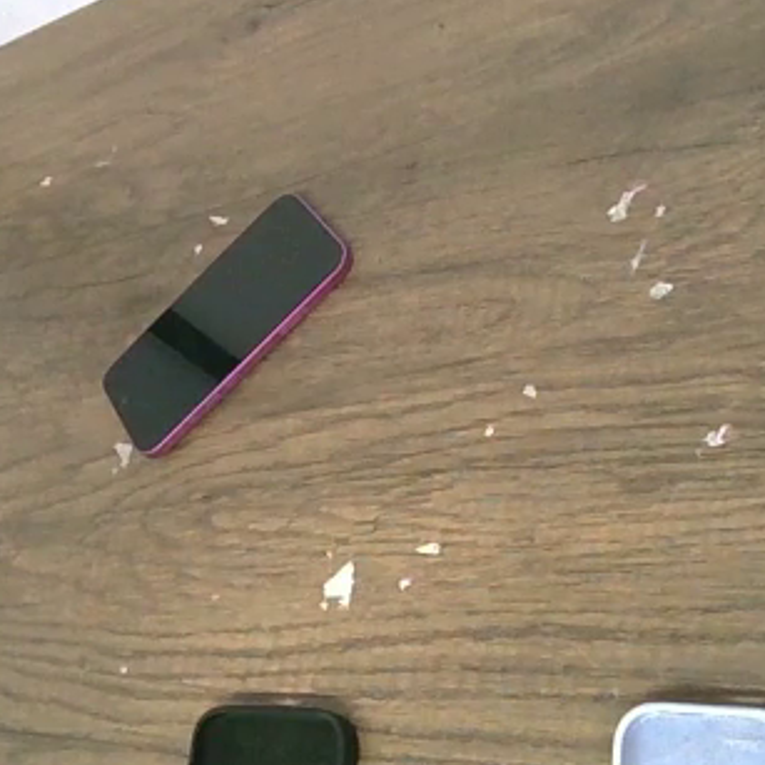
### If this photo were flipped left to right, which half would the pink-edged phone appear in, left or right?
right

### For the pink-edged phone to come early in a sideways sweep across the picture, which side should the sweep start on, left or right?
left

